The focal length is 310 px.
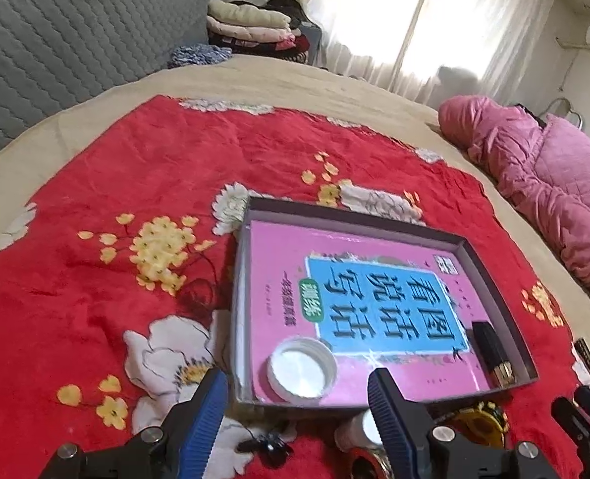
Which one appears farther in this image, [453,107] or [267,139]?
[453,107]

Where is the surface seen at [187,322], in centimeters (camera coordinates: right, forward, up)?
(-8.6, 22.5, -6.3)

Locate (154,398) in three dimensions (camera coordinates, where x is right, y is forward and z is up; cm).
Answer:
(-9.1, 15.9, -9.7)

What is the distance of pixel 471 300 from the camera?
0.328 m

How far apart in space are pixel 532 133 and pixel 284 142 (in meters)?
0.927

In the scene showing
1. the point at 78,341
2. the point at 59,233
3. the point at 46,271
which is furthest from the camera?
the point at 59,233

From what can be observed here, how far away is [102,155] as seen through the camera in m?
0.382

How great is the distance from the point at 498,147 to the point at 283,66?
1.092 meters

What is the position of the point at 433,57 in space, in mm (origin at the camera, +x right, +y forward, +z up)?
(1239, 2262, 1771)

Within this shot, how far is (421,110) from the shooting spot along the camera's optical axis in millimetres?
1434

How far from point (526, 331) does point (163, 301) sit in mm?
450

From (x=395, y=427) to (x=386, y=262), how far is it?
0.920 feet

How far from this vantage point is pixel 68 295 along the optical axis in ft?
0.678

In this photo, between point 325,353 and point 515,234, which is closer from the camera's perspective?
point 325,353

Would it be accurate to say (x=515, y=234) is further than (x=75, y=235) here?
Yes

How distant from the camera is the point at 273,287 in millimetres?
274

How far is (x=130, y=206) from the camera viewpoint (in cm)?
30.4

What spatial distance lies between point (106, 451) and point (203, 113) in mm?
627

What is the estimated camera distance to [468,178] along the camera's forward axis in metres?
0.664

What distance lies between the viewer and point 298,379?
0.196 metres

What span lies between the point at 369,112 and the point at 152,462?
3.588ft

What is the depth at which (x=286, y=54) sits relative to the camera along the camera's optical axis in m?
1.667

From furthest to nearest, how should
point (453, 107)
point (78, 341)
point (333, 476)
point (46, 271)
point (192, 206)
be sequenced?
point (453, 107), point (192, 206), point (46, 271), point (78, 341), point (333, 476)
